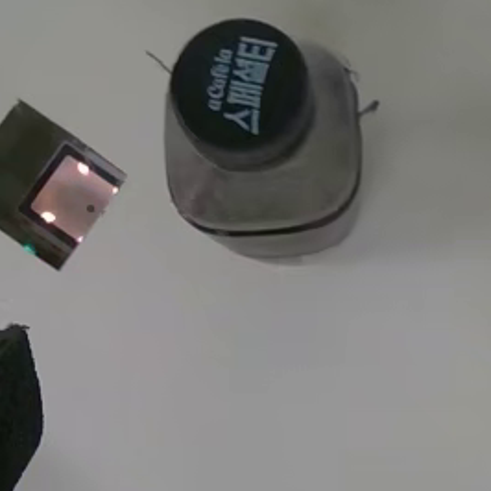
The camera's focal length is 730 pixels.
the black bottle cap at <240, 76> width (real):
3.7 cm
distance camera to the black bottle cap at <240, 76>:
19.5 cm
